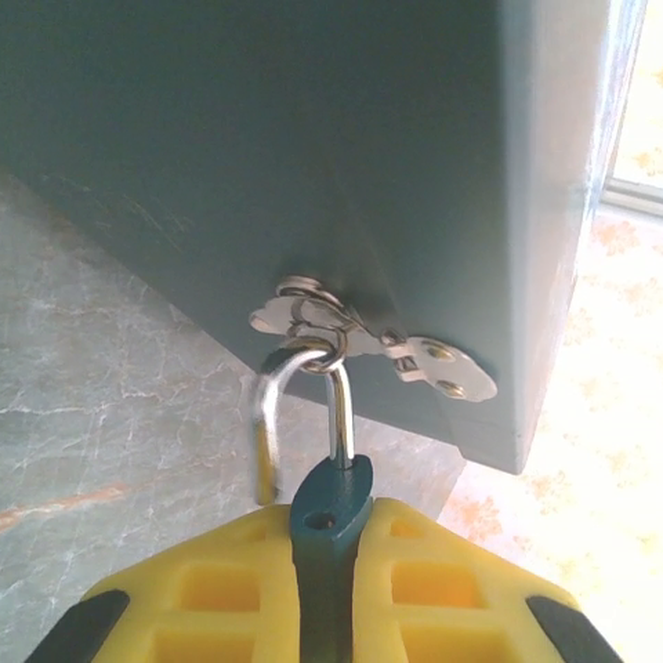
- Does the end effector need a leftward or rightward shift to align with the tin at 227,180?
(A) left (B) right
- A
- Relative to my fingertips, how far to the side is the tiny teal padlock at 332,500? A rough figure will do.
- 1 mm right
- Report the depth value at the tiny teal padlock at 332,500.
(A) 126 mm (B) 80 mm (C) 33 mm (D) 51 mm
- B
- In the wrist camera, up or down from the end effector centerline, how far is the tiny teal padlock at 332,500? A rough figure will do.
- 15 mm up
